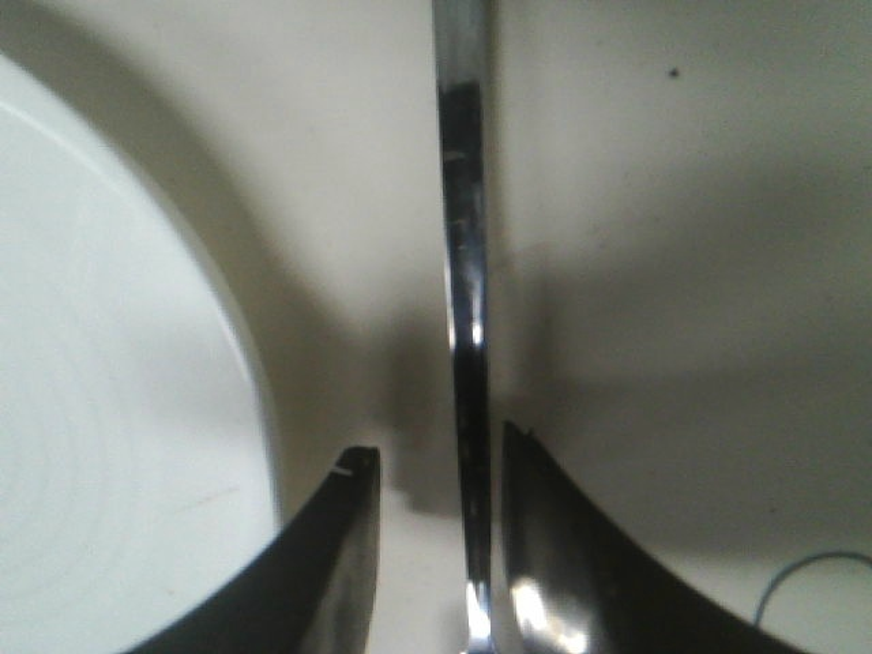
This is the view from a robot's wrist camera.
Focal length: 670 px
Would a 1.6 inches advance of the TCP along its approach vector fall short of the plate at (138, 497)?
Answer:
no
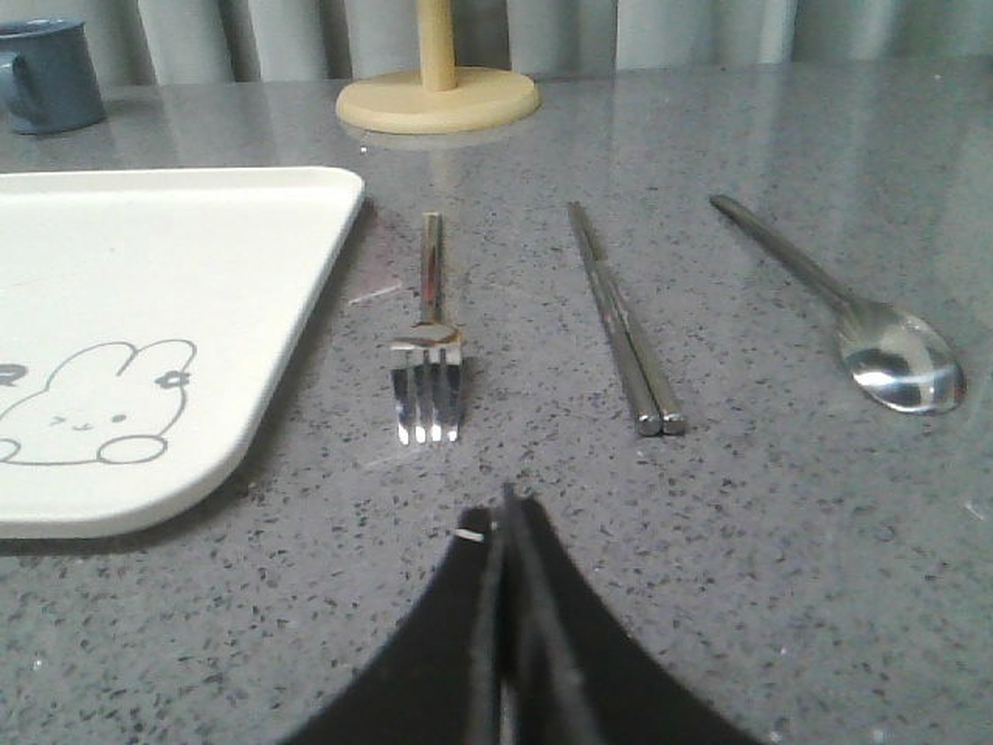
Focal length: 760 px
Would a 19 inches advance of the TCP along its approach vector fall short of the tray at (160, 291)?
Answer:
no
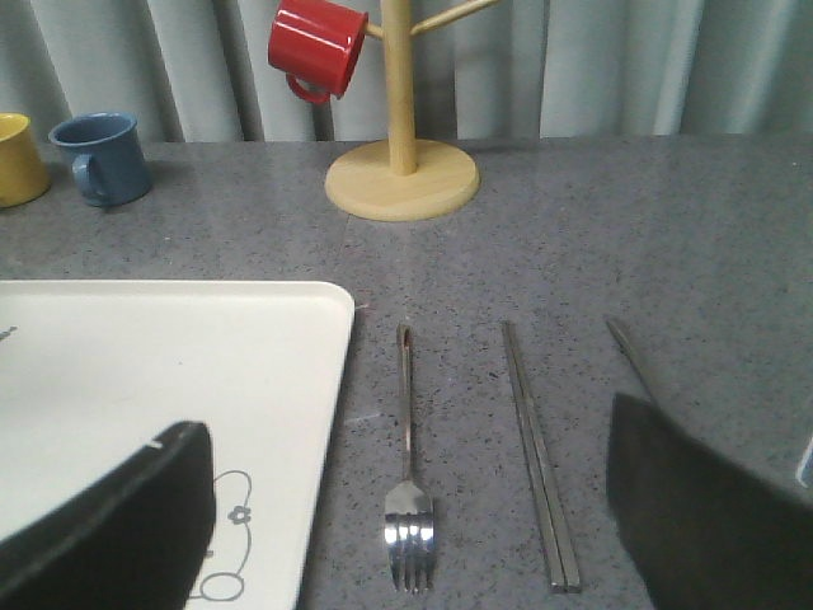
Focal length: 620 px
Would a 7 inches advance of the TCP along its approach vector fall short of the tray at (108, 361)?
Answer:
yes
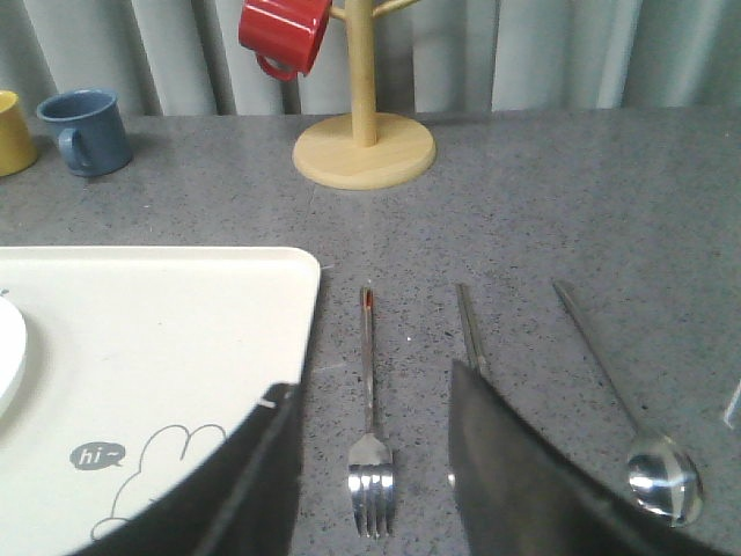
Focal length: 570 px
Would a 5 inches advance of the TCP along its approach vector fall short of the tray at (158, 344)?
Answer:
yes
